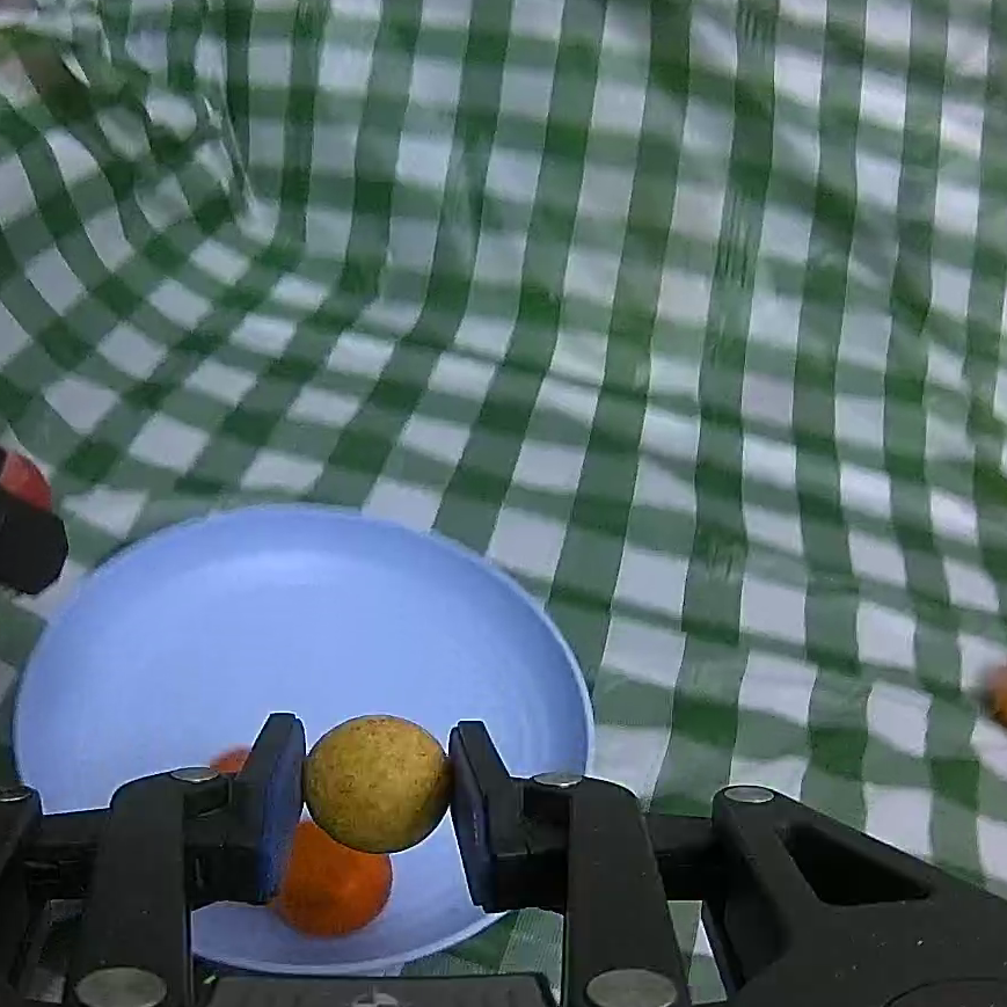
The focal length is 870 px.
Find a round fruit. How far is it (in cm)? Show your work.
Pixel: (376, 776)
Edges: (376, 716), (376, 853)
Size in pixels = 853 − 716 = 137 px
True size ≈ 2.2 cm
Depth = focal length × true size ÷ size in pixels = 870 × 2.2 ÷ 137 = 14.0 cm
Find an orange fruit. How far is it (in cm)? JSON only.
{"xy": [337, 887], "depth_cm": 23.9}
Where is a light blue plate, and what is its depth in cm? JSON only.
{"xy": [325, 615], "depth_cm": 34.8}
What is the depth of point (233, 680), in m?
0.320
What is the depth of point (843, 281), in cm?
48.9
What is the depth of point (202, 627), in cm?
33.6
